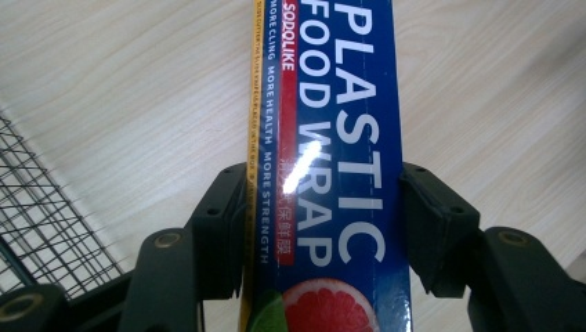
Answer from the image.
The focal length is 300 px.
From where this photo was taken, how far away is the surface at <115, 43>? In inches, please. 8.5
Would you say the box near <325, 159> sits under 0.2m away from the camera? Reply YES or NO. YES
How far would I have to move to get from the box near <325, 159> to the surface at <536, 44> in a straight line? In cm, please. 30.7
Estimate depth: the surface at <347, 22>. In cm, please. 11.0
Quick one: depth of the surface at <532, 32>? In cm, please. 27.7
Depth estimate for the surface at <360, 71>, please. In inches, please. 4.1
